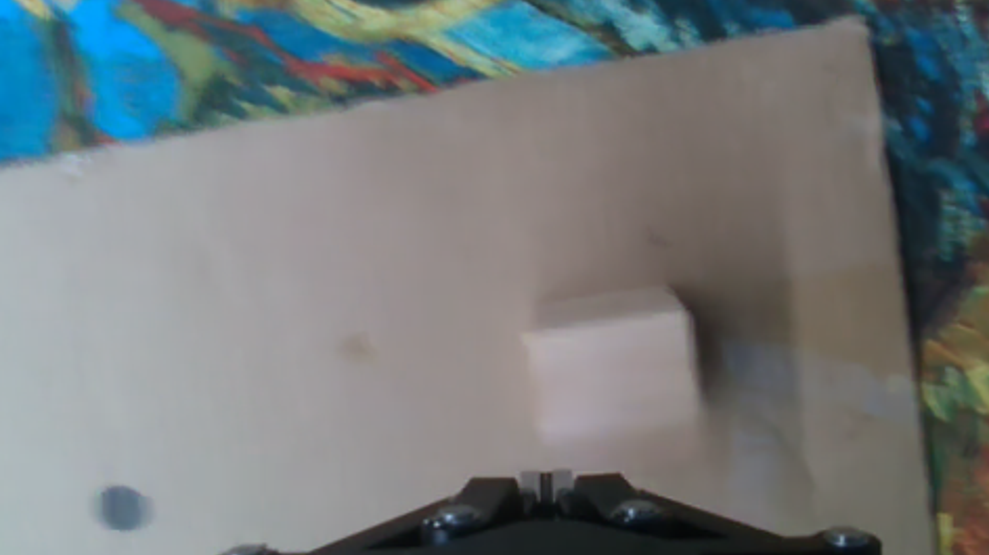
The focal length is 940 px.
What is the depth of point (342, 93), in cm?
40.4
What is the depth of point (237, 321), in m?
0.407
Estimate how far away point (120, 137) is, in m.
0.403
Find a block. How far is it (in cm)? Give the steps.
Position in the image: (610, 348)
Edge pixels: (533, 391), (695, 370)
Size in pixels = sqrt((695 - 533)^2 + (391 - 370)^2) = 163 px
True size ≈ 6.2 cm
Depth = focal length * true size / size in pixels = 940 * 6.2 / 163 = 35.8 cm
